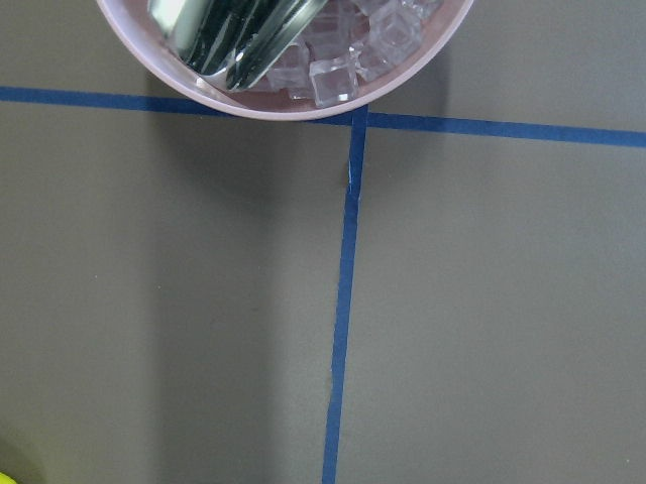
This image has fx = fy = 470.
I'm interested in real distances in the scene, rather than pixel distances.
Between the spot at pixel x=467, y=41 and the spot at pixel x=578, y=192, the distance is 12.8 centimeters.
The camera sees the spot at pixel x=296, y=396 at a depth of 34.1 centimeters.
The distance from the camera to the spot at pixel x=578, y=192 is 32.0 centimeters.
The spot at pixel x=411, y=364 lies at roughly 33.6 centimeters from the camera.
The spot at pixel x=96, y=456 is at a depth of 35.1 centimeters.
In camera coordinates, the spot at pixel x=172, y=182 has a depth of 33.0 centimeters.
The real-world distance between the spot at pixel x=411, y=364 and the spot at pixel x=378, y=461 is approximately 7.7 centimeters.
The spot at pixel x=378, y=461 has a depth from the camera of 34.4 centimeters.
